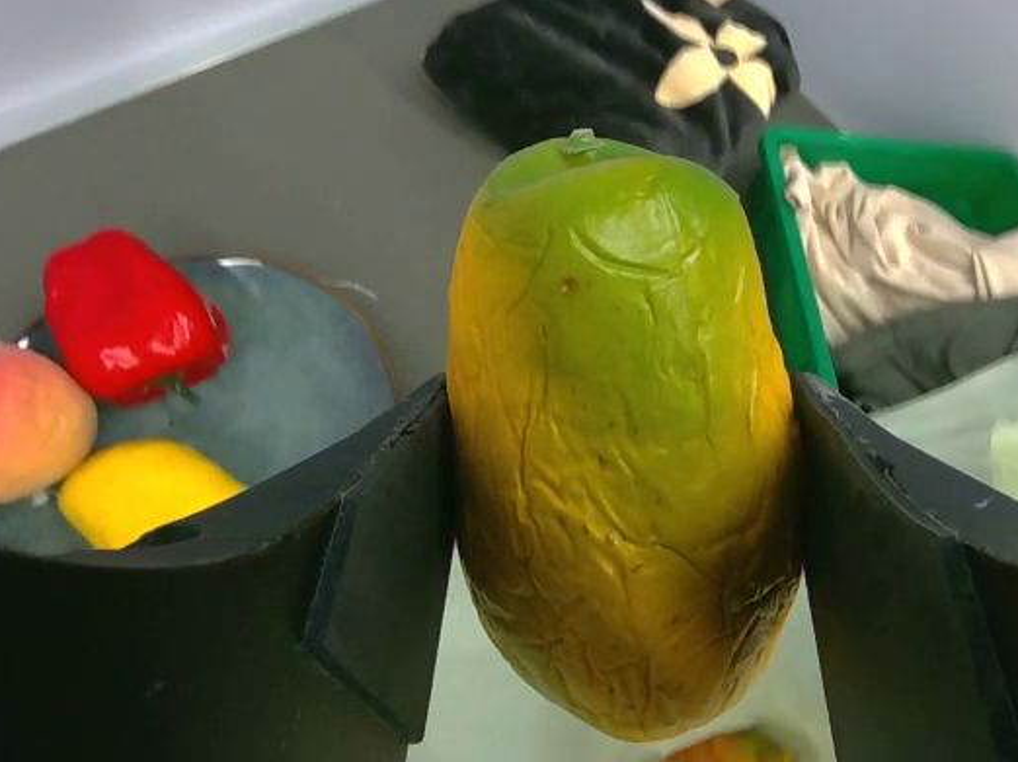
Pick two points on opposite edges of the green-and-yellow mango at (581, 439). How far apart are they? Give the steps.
Real size: about 5.2 cm
Endpoints: (457, 448), (794, 424)
Size in pixels = sqrt((794 - 457)^2 + (448 - 424)^2) = 338 px
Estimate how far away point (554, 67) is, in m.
0.53
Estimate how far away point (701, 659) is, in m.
0.11
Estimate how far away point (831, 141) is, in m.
0.60
